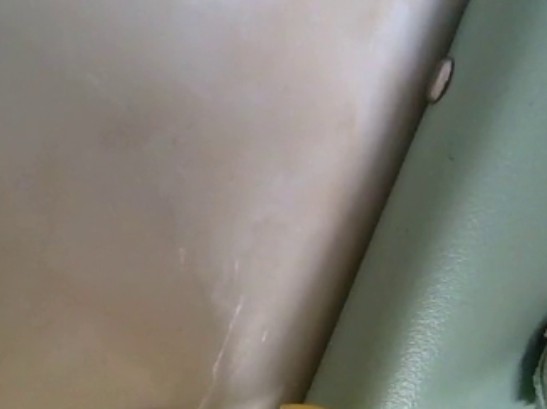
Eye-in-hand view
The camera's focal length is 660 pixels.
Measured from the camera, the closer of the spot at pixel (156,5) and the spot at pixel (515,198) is the spot at pixel (156,5).
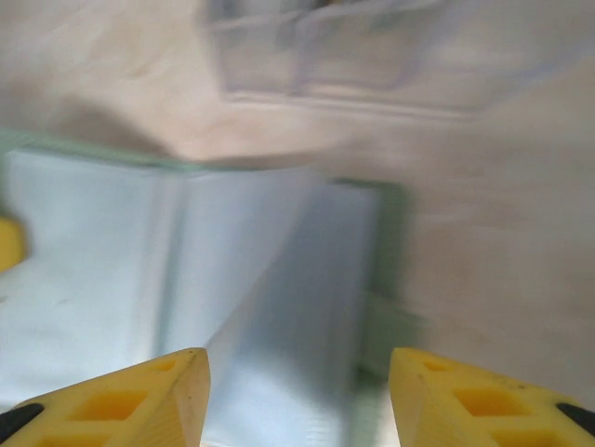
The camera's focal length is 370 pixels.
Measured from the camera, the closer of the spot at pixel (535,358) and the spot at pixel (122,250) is the spot at pixel (535,358).
